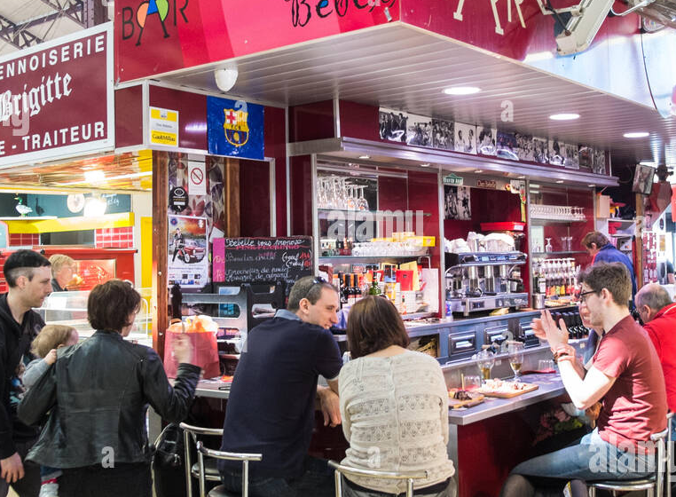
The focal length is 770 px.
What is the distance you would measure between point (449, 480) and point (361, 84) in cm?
294

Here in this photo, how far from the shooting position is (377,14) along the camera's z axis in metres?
3.69

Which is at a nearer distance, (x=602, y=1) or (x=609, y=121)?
(x=602, y=1)

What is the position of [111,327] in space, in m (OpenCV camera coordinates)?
(-0.94, 0.33, 3.26)

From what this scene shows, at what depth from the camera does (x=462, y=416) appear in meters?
3.45

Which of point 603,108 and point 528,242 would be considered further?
point 528,242

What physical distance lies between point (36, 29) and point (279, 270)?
1402cm

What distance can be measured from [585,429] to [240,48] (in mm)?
2767

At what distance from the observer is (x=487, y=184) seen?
7826mm

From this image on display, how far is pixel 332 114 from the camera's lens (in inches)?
223

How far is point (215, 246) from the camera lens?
542 cm

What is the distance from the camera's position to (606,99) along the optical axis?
5.87m

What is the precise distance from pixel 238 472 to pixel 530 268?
545 centimetres

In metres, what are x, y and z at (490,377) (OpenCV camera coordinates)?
(0.85, 0.72, 4.26)

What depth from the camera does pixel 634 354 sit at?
3.38 m

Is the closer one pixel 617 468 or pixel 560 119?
pixel 617 468

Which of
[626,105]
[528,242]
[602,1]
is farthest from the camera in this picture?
[528,242]

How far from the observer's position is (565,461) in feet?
11.3

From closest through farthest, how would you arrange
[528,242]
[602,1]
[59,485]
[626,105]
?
[59,485] < [602,1] < [626,105] < [528,242]

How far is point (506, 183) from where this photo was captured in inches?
313

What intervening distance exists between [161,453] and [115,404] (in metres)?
0.80

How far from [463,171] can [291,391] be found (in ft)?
14.2

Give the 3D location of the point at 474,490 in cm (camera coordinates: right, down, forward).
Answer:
(66, 117, 368)
